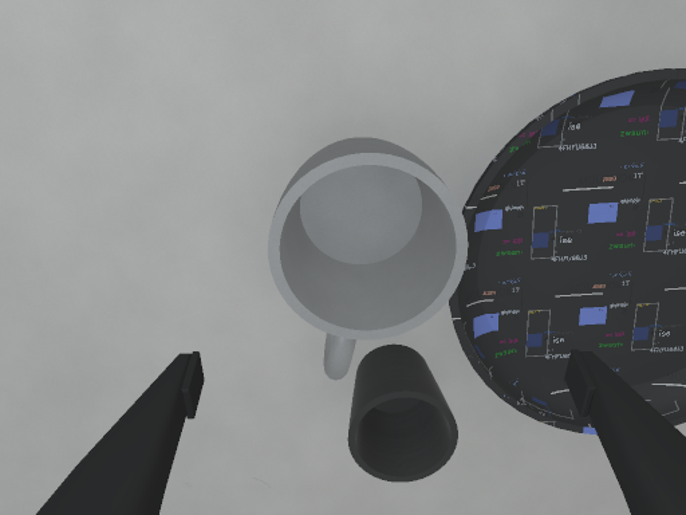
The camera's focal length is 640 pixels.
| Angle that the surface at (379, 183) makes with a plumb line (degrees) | 90 |
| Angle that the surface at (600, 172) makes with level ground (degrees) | 0 |
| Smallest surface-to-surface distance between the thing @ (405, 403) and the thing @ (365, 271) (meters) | 0.014 |
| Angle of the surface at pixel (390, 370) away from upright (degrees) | 6 |
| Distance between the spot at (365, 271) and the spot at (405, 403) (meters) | 0.079 |
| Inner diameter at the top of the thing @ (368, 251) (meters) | 0.067 |
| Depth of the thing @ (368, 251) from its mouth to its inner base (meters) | 0.056 |
